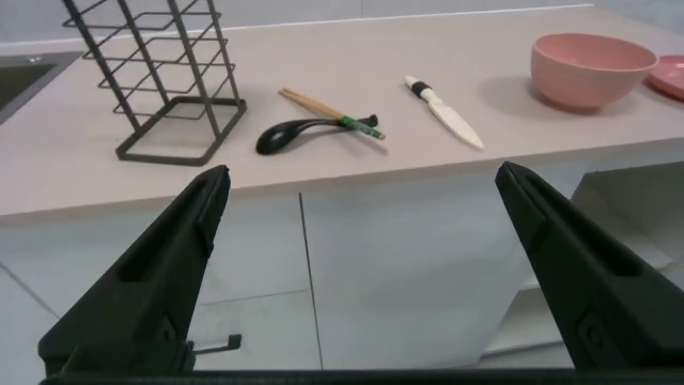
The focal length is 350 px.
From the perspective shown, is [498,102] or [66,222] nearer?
[66,222]

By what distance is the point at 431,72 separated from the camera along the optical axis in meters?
0.609

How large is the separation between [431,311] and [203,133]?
1.633 feet

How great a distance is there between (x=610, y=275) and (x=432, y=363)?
0.845 m

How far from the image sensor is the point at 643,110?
489 millimetres

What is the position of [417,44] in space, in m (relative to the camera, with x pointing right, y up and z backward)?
(0.159, 0.319, -0.723)

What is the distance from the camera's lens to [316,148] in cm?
42.9

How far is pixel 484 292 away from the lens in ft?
2.090

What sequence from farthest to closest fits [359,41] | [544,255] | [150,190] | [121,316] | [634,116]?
[359,41]
[634,116]
[150,190]
[544,255]
[121,316]

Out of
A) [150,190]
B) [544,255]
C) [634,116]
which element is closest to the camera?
[544,255]

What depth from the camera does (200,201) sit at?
10.5 cm

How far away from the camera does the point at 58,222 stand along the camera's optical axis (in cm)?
39.4

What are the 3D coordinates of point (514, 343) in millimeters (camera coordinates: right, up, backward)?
(443, -369, -889)

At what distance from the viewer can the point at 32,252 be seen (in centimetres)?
42.4

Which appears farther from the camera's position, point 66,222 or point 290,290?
point 290,290

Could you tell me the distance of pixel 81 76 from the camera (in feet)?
2.073

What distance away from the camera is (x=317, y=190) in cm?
39.6

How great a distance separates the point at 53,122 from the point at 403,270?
558 mm

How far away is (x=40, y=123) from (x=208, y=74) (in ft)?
0.849

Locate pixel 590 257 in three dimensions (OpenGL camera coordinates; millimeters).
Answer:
(60, -14, -83)

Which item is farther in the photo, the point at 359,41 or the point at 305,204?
the point at 359,41

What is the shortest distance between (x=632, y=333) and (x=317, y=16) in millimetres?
913

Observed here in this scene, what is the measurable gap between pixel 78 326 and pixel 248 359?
691 mm
